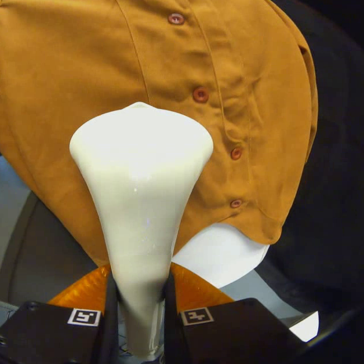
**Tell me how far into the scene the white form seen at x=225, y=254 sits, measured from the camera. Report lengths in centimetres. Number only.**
33.0

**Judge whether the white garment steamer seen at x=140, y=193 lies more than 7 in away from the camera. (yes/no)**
No

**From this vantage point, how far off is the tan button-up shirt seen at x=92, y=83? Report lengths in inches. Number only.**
5.0

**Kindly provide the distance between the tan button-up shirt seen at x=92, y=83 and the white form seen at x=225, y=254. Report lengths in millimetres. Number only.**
360

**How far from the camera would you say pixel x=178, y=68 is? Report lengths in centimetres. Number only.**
14.0

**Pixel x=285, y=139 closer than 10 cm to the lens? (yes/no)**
No

